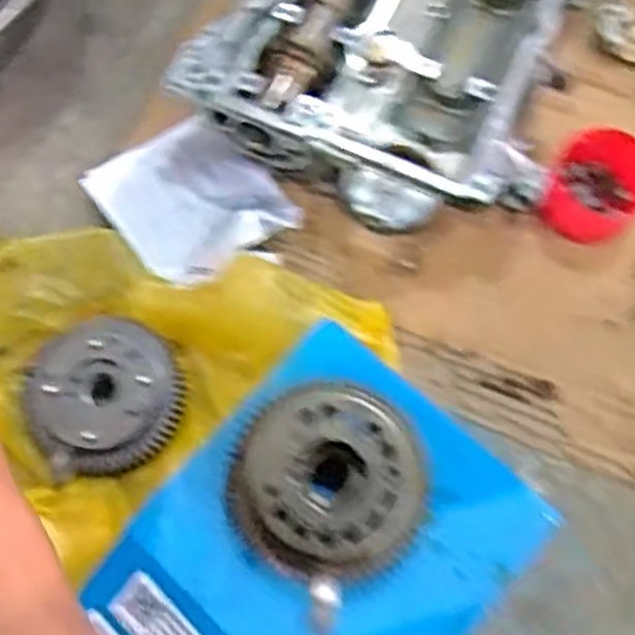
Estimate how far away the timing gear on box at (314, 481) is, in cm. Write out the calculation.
Opposite edges: (225, 481), (429, 481)
Physical size ≈ 9.6 cm
Size in pixels = 429 - 225 = 204 px
Focal length ≈ 810 px
Depth = focal length · physical size / size in pixels = 810 · 9.6 / 204 = 38.1 cm
